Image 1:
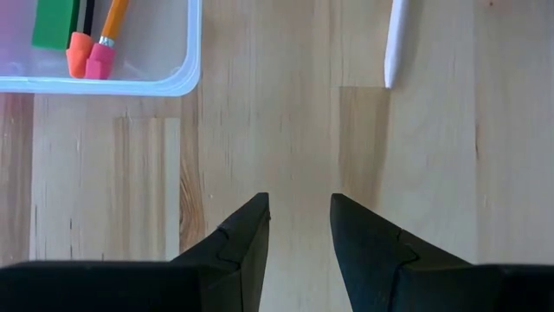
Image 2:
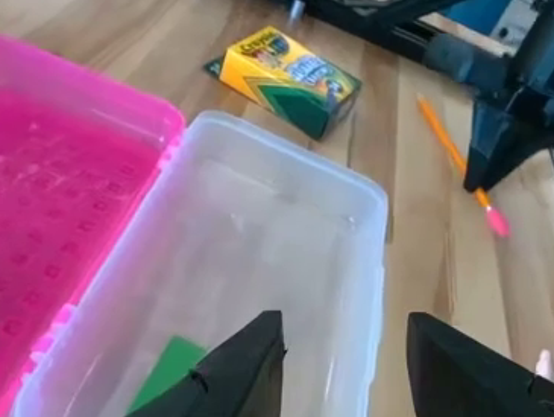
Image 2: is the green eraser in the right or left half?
left

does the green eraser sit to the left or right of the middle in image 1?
left

